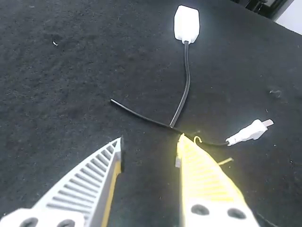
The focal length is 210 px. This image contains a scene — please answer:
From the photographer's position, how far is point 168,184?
190 millimetres

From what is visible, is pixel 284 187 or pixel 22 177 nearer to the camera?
pixel 22 177

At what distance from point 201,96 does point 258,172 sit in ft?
0.32

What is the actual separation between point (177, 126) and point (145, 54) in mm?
102

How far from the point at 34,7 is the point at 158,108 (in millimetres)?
196

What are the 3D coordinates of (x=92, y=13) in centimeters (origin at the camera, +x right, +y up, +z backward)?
(-6.9, 12.6, -28.0)

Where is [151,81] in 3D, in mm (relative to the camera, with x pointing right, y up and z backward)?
(8, 33, -245)

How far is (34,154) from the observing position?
0.579 ft

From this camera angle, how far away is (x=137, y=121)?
21.4 centimetres

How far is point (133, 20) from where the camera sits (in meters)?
0.29

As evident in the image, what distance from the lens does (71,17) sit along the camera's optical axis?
26.6cm

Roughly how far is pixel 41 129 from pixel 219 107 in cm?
18.8

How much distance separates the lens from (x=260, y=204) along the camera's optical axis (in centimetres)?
20.0

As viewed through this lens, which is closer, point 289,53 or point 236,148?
point 236,148

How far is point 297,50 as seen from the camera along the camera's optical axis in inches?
13.68

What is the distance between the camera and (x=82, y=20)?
10.57 inches

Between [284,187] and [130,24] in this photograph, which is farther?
[130,24]

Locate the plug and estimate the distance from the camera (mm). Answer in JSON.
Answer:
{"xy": [250, 133], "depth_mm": 220}
